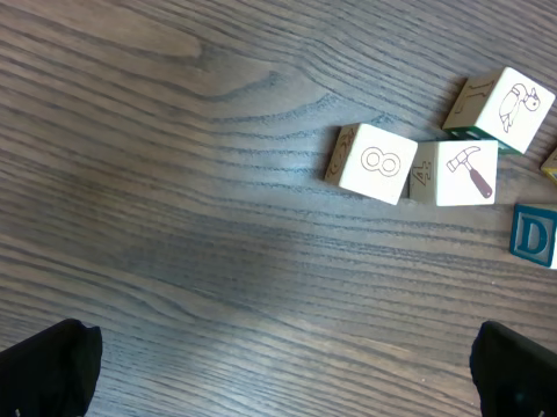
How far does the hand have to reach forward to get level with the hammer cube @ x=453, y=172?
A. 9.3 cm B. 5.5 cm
A
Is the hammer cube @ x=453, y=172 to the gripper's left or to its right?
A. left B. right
B
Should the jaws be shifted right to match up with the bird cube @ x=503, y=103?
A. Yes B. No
A
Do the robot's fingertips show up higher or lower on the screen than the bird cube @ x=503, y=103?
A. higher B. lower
B
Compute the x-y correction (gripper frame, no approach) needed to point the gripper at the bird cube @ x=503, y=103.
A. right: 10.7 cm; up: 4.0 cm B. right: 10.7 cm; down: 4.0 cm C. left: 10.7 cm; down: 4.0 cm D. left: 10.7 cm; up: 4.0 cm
A
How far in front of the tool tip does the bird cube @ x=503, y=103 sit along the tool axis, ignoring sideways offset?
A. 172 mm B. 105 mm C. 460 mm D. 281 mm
B
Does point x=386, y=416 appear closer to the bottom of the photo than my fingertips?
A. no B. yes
B
